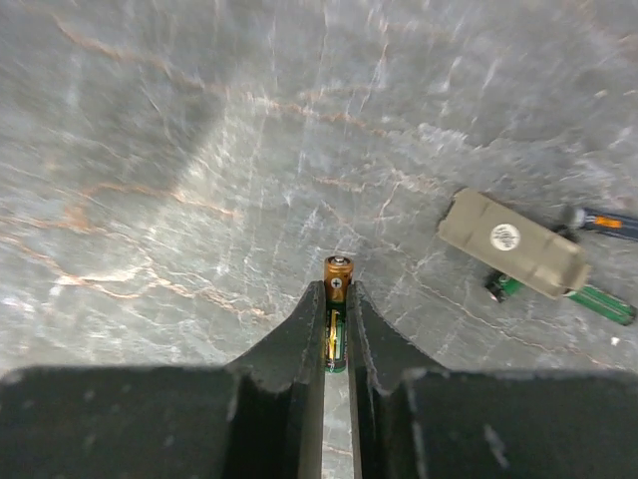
* **the copper-topped battery seen at (336, 264) distance along gripper axis (centimetres):** 0.6
* **the dark blue battery seen at (615, 225) offset left or right (centimetres):** 11.5 to the right
* **distance from camera to the dark blue battery seen at (615, 225) (centimetres):** 17.8
